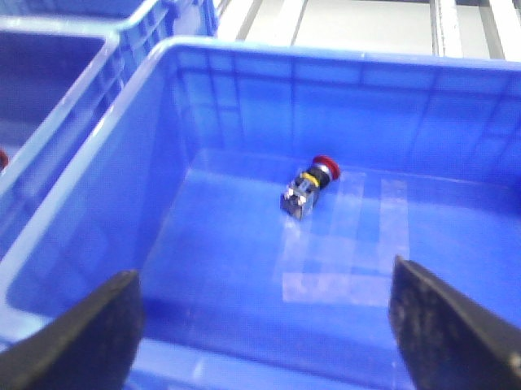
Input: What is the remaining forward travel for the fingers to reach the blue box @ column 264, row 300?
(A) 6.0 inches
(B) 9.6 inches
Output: (B) 9.6 inches
